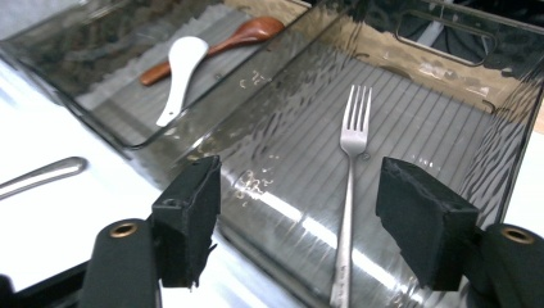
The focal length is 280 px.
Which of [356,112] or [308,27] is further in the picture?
[356,112]

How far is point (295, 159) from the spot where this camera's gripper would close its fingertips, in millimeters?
131

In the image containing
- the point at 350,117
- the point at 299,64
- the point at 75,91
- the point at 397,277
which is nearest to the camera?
the point at 397,277

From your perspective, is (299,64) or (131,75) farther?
(131,75)

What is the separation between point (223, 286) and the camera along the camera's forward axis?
18.8 centimetres

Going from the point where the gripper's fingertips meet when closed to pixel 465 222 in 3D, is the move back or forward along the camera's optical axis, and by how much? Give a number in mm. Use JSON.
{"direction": "back", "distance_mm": 46}

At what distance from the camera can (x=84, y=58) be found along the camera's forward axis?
0.278 metres

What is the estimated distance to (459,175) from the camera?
0.744 feet

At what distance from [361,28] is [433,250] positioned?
27.7 centimetres

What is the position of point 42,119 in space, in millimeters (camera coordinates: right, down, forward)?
(-233, -35, 282)

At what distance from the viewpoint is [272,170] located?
238 mm

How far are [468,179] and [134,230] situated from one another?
23.9 cm

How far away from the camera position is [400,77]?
0.294m

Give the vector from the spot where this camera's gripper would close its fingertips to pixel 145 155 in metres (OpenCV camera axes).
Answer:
(-0.086, -0.005, 0.059)

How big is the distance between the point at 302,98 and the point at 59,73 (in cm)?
23.6

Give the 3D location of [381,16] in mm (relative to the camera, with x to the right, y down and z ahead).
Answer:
(109, -137, 274)

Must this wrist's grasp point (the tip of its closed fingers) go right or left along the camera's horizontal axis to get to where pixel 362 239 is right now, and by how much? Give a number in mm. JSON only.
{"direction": "right", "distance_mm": 57}

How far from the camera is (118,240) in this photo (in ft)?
0.202

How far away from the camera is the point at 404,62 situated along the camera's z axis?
0.946ft

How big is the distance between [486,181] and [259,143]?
16.1 cm

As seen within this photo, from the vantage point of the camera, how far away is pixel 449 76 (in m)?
0.271

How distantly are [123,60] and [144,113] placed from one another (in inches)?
3.20

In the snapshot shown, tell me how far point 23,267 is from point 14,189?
0.072m

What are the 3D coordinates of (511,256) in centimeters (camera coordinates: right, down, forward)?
(4.8, 2.0, 5.5)

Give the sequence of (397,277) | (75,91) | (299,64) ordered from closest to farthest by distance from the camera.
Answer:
(397,277) → (299,64) → (75,91)

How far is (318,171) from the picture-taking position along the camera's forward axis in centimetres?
23.5

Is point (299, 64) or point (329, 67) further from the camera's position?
point (329, 67)
